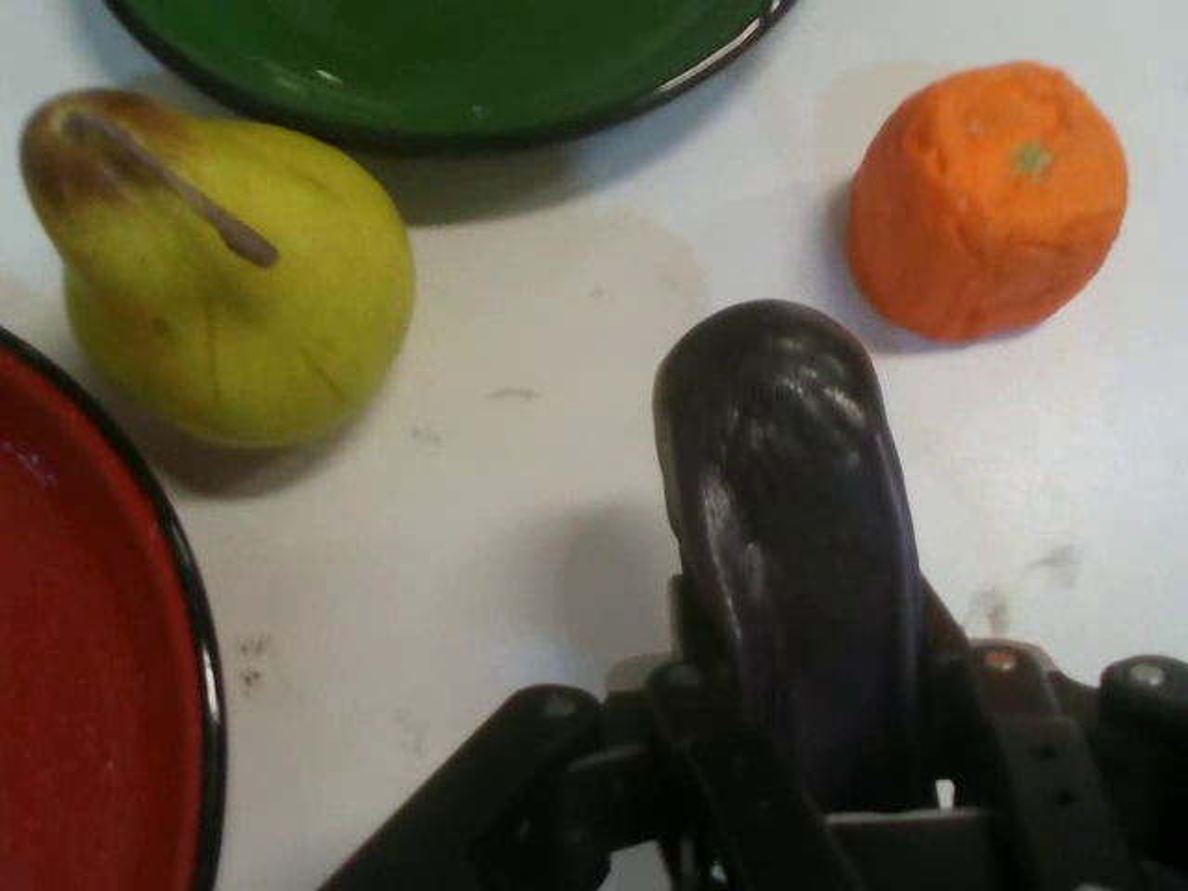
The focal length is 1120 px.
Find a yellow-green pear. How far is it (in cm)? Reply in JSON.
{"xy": [231, 277], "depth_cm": 22.2}
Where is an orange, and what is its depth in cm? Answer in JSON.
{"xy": [990, 201], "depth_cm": 25.0}
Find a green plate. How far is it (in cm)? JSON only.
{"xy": [446, 65], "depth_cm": 30.4}
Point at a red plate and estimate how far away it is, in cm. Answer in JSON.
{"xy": [91, 650], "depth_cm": 26.6}
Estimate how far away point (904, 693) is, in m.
0.15
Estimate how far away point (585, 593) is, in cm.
27.2
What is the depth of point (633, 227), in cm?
29.9
